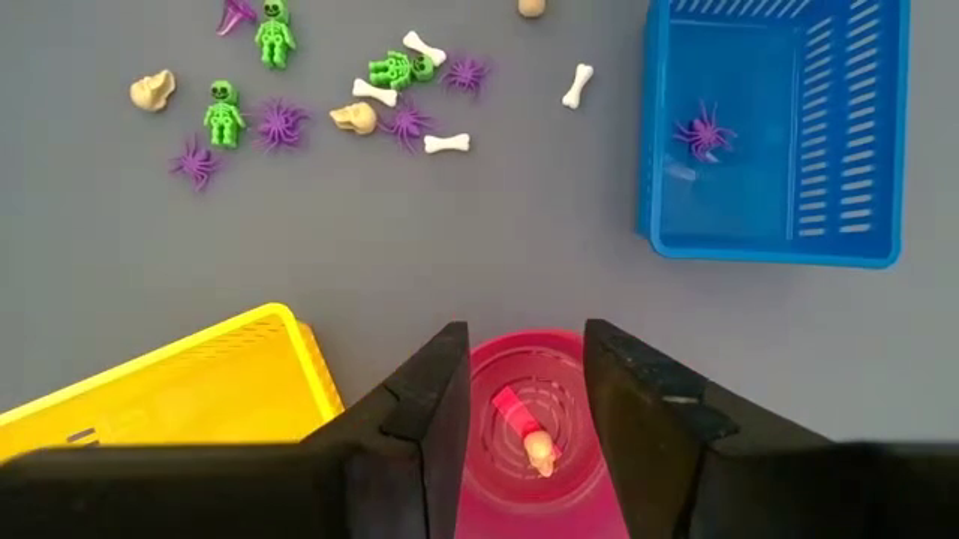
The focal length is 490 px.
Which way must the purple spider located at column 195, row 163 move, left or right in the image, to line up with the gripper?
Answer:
Right
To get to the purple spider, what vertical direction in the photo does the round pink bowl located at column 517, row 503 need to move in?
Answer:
Up
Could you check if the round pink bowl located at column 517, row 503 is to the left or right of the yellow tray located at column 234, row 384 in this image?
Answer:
Right
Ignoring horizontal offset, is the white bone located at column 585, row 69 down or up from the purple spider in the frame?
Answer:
Up
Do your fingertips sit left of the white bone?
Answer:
Yes
